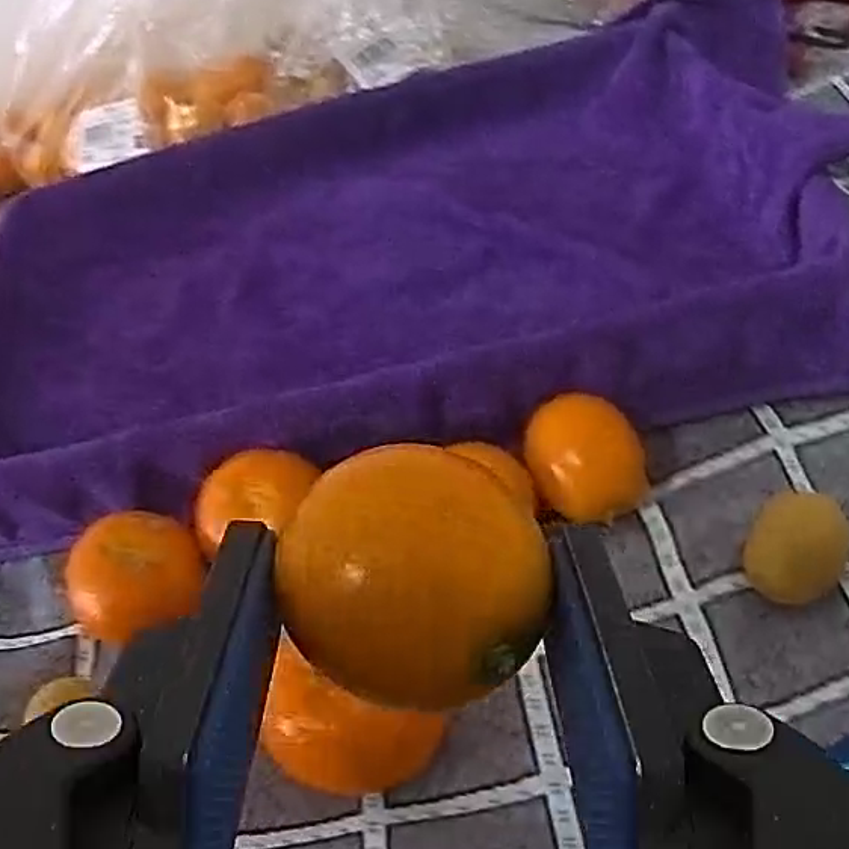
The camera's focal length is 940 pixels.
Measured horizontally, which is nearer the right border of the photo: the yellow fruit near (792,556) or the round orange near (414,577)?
The yellow fruit.
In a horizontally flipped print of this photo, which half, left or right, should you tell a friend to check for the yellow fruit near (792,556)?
Left.
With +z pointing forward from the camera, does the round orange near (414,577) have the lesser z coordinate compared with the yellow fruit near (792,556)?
Yes.
